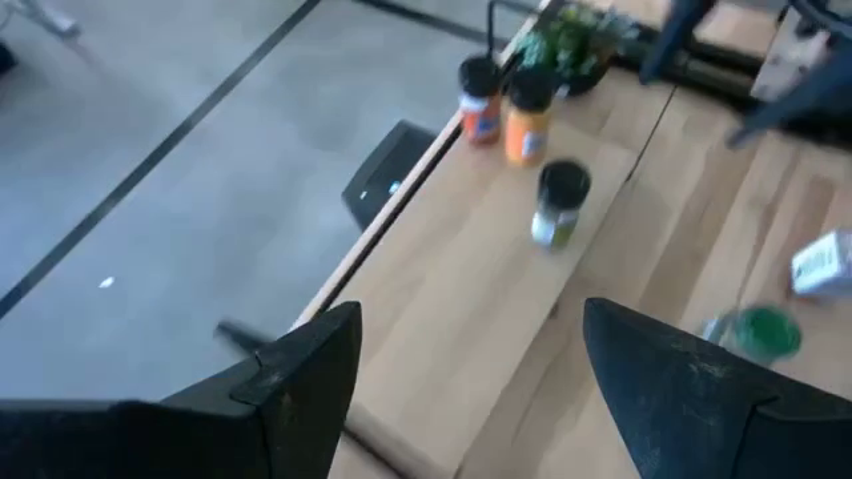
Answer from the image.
| the dark-lidded jar located at (x=563, y=178) separation from fingertips (mm) | 292 |
